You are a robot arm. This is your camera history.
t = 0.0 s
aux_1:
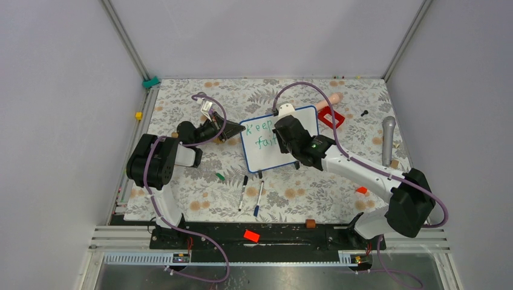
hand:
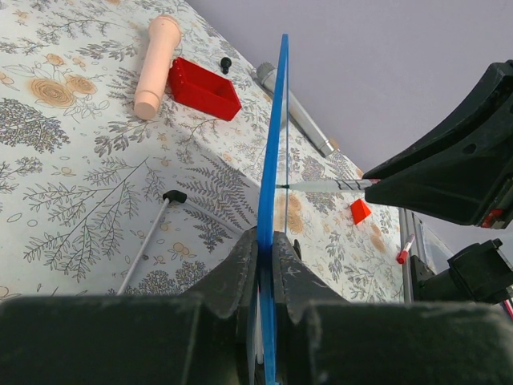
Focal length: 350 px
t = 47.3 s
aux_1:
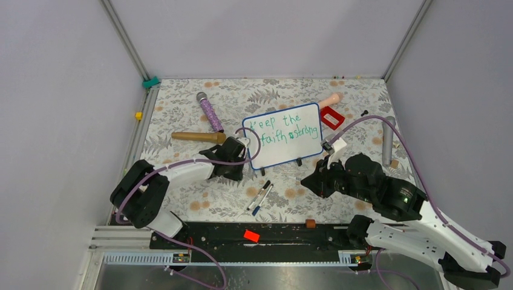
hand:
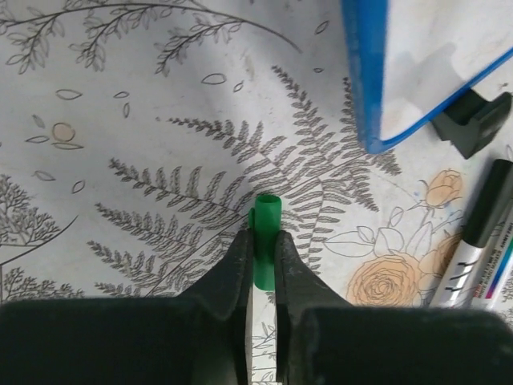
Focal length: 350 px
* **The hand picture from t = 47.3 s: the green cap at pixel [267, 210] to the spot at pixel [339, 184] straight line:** 4 centimetres
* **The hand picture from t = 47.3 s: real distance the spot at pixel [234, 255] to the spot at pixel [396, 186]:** 8 centimetres
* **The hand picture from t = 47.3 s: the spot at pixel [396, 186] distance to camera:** 15 centimetres
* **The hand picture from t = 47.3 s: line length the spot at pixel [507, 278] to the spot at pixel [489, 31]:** 13 centimetres
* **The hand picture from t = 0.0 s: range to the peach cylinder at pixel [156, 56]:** 46 centimetres
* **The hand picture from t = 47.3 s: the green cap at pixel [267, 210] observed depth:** 14 centimetres
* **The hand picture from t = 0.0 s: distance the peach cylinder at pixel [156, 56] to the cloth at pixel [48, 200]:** 26 centimetres
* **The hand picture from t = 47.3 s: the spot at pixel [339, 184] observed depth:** 15 centimetres
